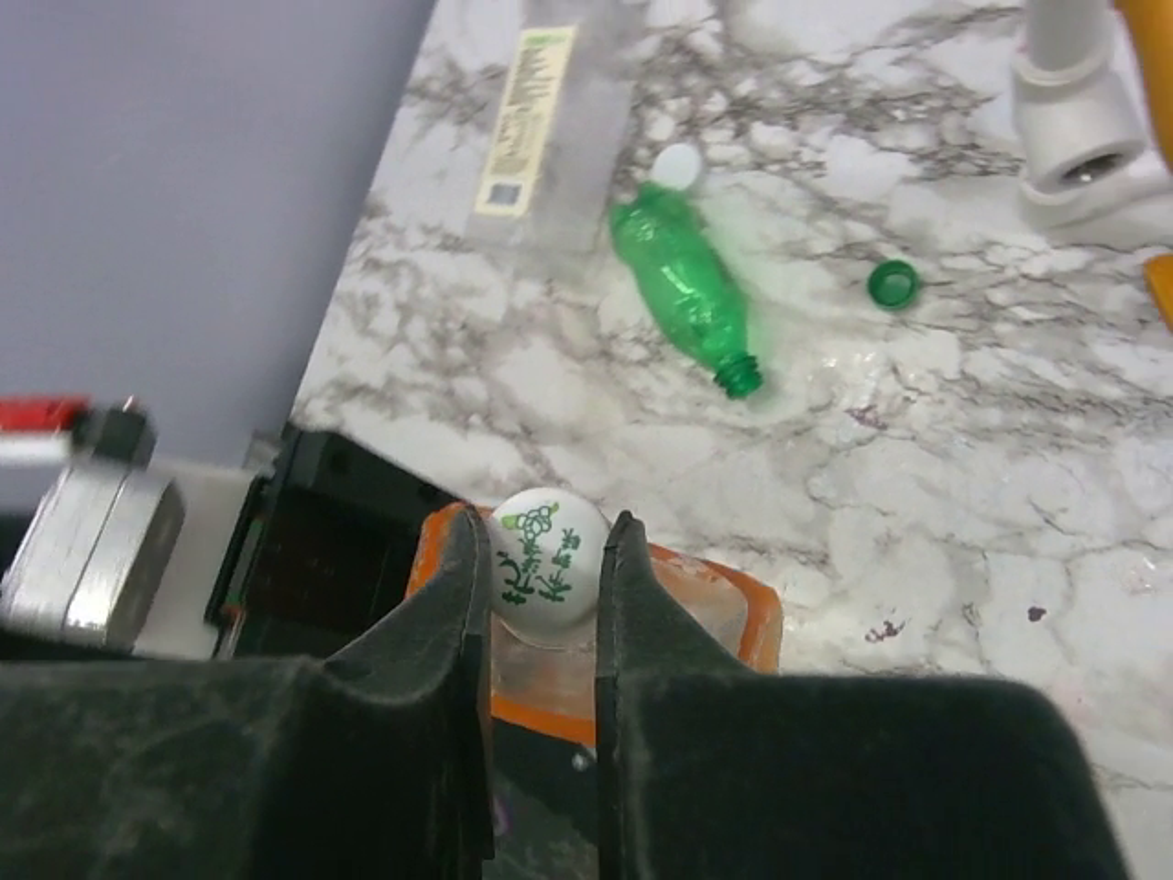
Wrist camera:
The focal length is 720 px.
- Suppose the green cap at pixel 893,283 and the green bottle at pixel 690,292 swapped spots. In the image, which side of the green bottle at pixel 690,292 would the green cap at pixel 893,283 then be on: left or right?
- Left.
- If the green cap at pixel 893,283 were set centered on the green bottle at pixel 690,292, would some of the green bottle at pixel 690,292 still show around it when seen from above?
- Yes.
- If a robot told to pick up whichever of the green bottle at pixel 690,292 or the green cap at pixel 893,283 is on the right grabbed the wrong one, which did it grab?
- The green bottle.
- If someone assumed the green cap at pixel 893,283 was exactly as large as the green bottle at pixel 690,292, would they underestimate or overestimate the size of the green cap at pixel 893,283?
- Overestimate.
